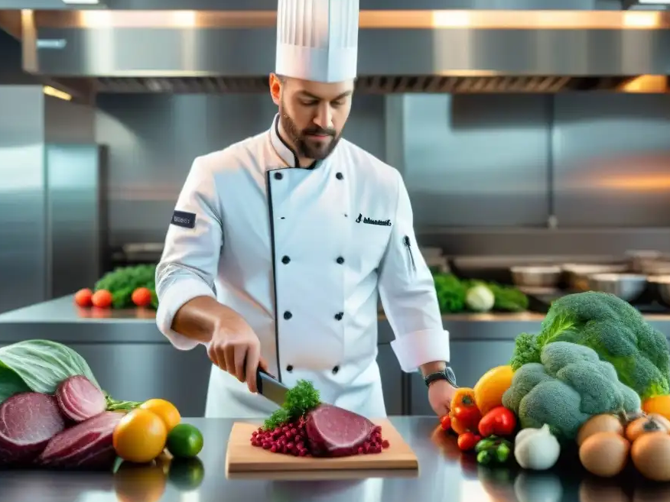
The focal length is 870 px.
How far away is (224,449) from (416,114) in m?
3.56

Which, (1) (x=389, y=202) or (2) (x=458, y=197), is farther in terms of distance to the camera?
(2) (x=458, y=197)

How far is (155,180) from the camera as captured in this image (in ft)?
16.1

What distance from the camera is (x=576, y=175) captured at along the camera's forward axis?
500 cm

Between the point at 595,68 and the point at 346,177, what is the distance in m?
1.79

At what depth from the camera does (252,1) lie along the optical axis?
3423 millimetres

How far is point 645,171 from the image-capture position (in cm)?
503

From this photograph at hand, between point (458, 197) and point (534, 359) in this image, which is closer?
point (534, 359)

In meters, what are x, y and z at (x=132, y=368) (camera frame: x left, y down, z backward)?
(0.78, 0.46, -3.36)

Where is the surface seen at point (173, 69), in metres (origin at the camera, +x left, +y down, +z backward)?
(0.67, -0.75, -3.60)

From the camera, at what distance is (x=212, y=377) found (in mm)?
2443

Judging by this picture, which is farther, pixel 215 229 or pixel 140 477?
pixel 215 229

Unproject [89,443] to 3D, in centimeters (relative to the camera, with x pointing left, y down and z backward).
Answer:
(42, 33, -148)

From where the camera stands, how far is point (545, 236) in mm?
4920

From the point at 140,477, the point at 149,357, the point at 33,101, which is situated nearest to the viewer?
the point at 140,477

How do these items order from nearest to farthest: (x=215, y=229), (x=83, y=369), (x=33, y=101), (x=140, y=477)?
1. (x=140, y=477)
2. (x=83, y=369)
3. (x=215, y=229)
4. (x=33, y=101)

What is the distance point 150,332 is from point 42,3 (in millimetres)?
1355

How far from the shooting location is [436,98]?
194 inches

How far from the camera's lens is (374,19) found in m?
3.59

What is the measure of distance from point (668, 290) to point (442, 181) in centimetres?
168

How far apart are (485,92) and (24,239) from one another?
8.63ft

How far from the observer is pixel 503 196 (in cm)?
499

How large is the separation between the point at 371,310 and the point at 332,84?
2.20 ft
